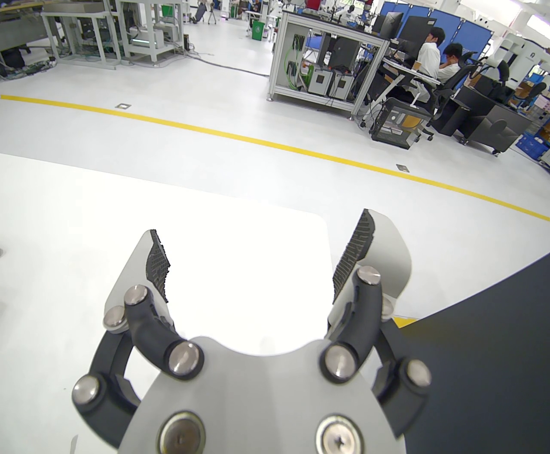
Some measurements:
[request] How far from the camera would you say pixel (100,73) is, in m?
[reply] 2.50 m
[request] How far from the camera would you say pixel (62,49) is, in m?
[reply] 2.77 m
[request] How far from the camera would you say pixel (119,200) is, in m?
[reply] 0.40 m
[request] How far from the camera would you say pixel (375,80) is, in m?
[reply] 2.52 m
[request] How far from the camera would you say pixel (288,159) is, in m?
[reply] 1.79 m
[request] How far from the camera would you say pixel (304,247) is, in m?
[reply] 0.39 m
[request] What depth would a depth sensor at the camera report for pixel (464,103), in m?
[reply] 2.75 m
